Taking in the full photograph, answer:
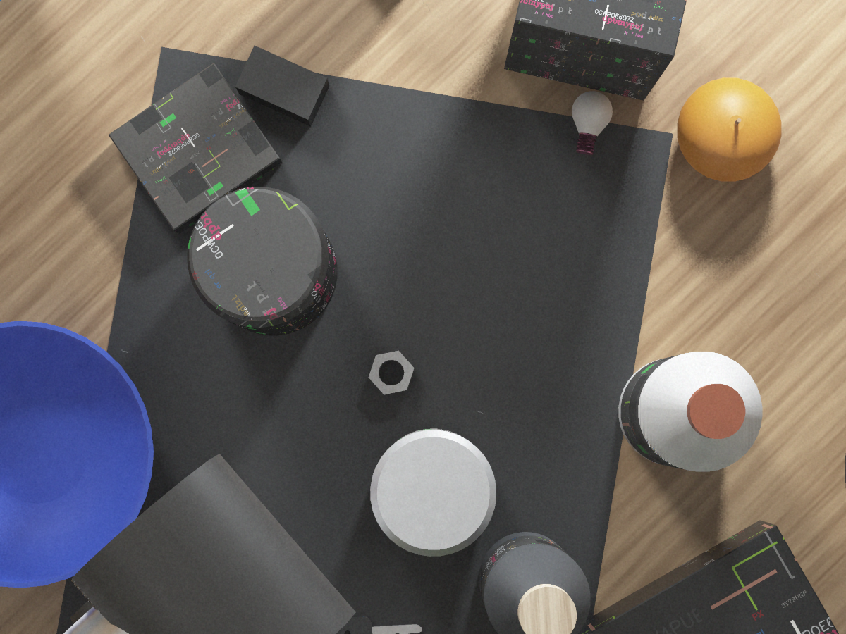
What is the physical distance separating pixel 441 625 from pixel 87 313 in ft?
0.993

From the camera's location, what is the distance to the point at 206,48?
128.4 centimetres

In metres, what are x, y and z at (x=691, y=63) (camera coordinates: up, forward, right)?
(0.164, 1.283, 0.173)

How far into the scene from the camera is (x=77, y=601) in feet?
4.153

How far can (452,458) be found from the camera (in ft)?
3.806

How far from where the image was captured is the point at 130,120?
1254 millimetres

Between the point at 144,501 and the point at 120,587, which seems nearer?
the point at 120,587

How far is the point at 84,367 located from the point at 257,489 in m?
0.135

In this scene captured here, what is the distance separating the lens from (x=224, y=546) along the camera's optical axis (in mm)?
769

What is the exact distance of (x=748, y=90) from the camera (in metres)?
1.229

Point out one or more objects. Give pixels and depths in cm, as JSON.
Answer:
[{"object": "block", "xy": [282, 85], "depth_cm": 125.1}, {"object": "bulb", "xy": [591, 118], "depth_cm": 125.6}]

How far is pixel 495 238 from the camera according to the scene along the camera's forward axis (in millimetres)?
1277

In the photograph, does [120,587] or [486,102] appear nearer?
[120,587]

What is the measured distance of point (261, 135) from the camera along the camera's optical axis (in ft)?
4.111

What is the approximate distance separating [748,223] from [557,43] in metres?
0.202

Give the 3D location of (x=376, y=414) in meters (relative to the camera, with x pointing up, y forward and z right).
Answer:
(-0.063, 1.271, -0.030)

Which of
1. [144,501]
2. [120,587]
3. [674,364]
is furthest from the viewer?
[144,501]

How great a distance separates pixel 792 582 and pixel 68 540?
451 mm
